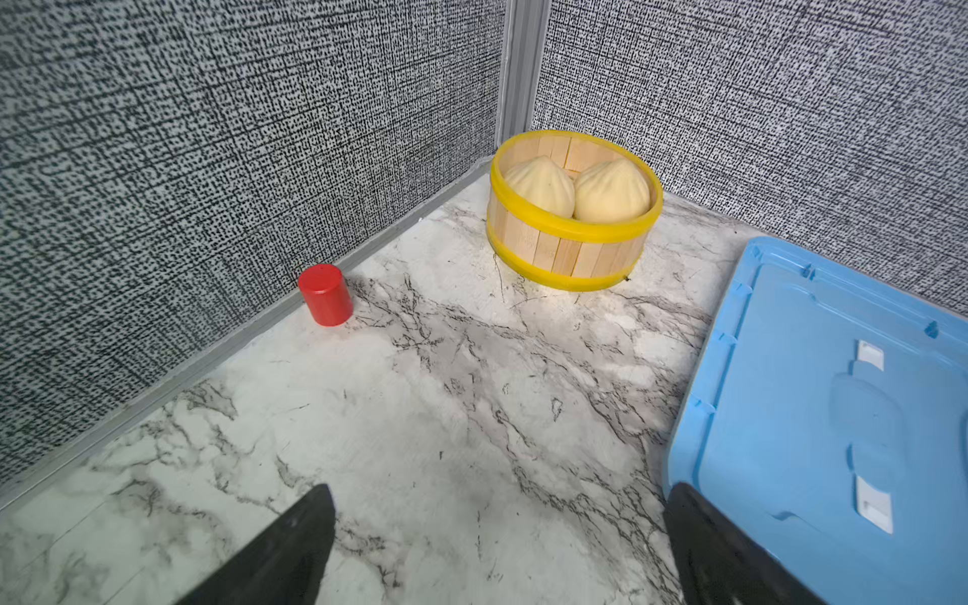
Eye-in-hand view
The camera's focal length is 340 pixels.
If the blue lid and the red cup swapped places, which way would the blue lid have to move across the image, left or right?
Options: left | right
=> left
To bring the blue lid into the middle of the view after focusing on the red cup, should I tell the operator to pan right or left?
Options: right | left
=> right
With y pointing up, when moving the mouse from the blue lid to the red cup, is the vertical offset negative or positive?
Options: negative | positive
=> positive
